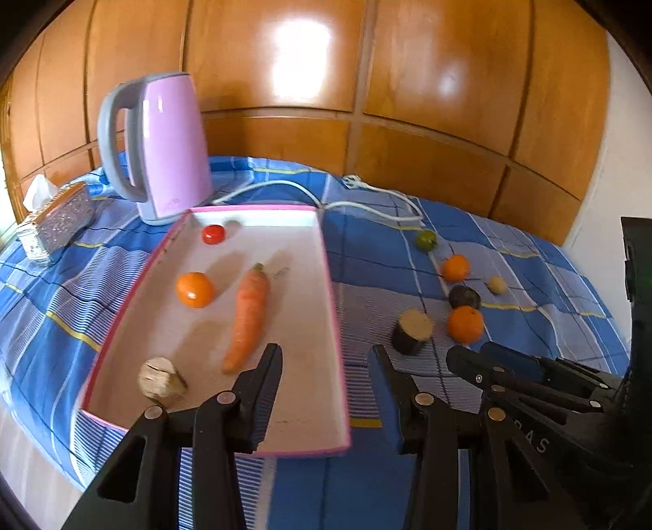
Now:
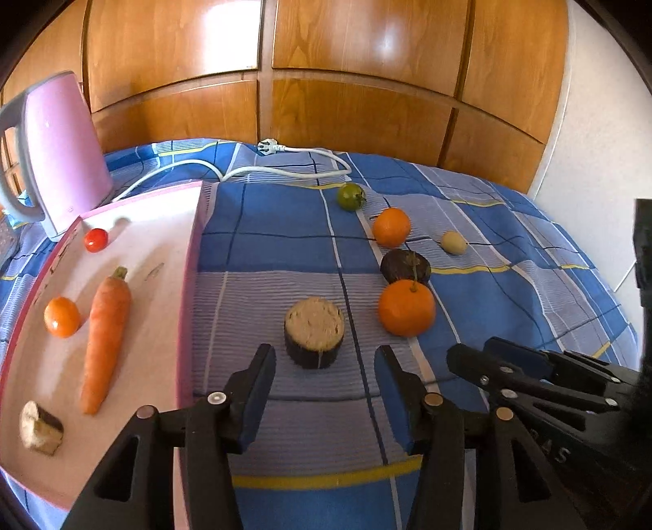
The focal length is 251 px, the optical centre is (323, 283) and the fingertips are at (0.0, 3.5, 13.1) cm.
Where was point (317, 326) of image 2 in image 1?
[418, 327]
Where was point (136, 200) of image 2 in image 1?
[252, 209]
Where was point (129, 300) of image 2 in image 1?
[268, 291]
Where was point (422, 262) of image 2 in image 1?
[476, 296]
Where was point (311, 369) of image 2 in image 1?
[406, 355]
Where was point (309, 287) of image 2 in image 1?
[402, 303]
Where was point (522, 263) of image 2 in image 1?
[546, 306]
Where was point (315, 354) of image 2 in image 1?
[414, 345]
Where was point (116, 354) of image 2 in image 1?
[262, 330]
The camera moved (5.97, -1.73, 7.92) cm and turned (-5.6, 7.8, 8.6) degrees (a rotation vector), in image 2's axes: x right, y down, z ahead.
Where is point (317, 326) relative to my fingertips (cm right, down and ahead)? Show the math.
Same point in image 1: (418, 327)
Lens distortion: too large to triangulate
Depth by eye: about 13.7 cm
Right of the camera = (x - centre x) * depth / focal length = (317 - 323) * 13.7 / 251 = -0.3 cm
Down from the camera = (y - centre y) * depth / focal length = (326 - 283) * 13.7 / 251 = 2.3 cm
Offset = (right, down, depth) - fingertips = (-0.3, 2.3, 13.7) - (0.0, 3.5, 13.1) = (-0.3, -1.2, 0.6) cm
Would the fingertips close on that exact spot? maybe
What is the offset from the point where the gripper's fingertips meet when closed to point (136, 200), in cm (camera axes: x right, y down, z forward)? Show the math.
Same point in image 1: (252, 209)
Lens distortion: too large to triangulate
Depth by eye: about 22.0 cm
Right of the camera: about -21.7 cm
Down from the camera: about -9.7 cm
Offset = (right, down, depth) - fingertips = (-21.7, -9.7, 22.0) - (0.0, 3.5, 13.1) = (-21.7, -13.2, 8.9) cm
Would the fingertips close on that exact spot? no
